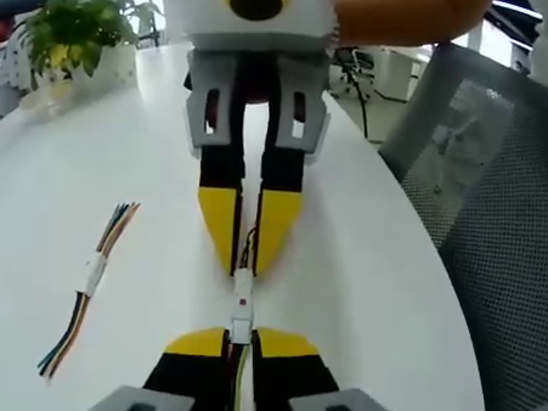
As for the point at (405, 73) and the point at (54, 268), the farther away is the point at (405, 73).
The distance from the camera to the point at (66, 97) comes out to 45.3cm.
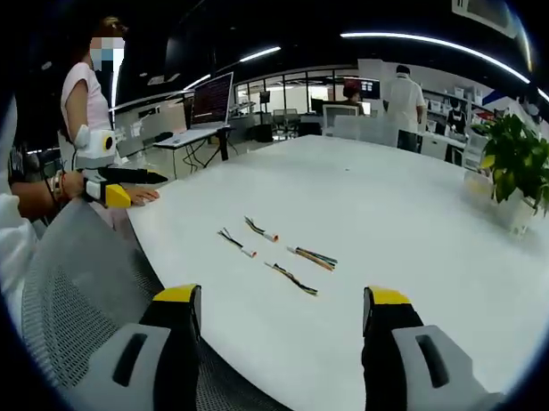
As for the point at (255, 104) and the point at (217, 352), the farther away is the point at (255, 104).
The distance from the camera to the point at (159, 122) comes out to 434.8cm.
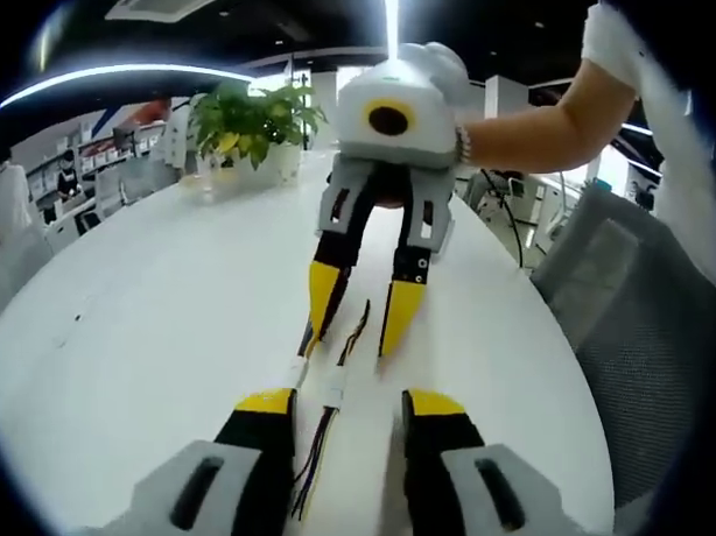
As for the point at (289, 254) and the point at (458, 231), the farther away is the point at (458, 231).
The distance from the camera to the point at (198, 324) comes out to 19.3cm.
